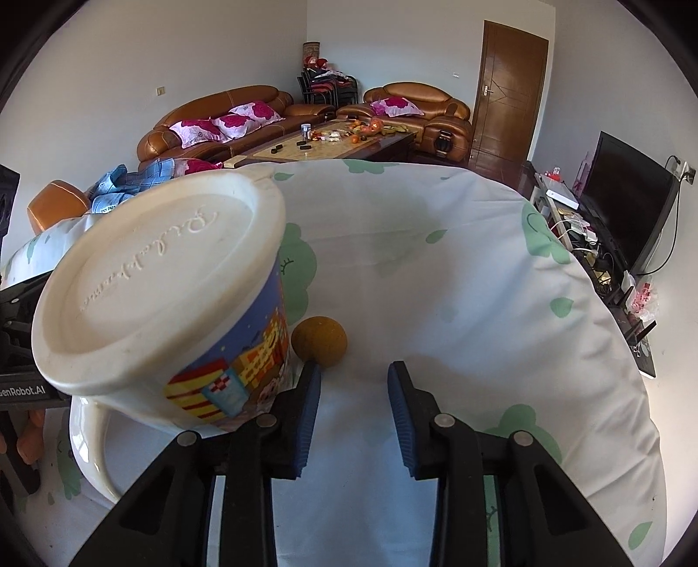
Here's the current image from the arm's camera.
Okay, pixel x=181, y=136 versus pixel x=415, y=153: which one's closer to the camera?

That would be pixel x=181, y=136.

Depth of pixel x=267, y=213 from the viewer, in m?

Around 0.07 m.

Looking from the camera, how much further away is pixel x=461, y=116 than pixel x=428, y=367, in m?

Close to 2.33 m.

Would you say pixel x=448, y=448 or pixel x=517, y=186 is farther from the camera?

Pixel x=517, y=186 is further away.

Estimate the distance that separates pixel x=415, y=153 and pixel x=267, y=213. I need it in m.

About 2.87 m, straight-line.

